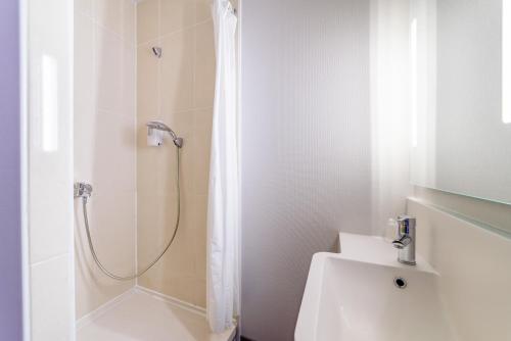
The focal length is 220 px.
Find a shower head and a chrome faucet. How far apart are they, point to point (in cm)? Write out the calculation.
Shower head: at (166, 129), depth ≈ 116.1 cm
Chrome faucet: at (406, 240), depth ≈ 67.6 cm
Gap across the image ≈ 101.8 cm
Depth gap = 116.1 - 67.6 = 48.5 cm
Straight-line distance = sqrt(gap across the image^2 + depth gap^2) = sqrt(101.8^2 + 48.5^2) = 112.8 cm
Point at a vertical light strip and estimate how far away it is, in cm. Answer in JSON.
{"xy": [413, 79], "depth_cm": 83.0}
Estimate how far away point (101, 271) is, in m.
1.16
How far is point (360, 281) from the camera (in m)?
0.68
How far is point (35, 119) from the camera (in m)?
0.45
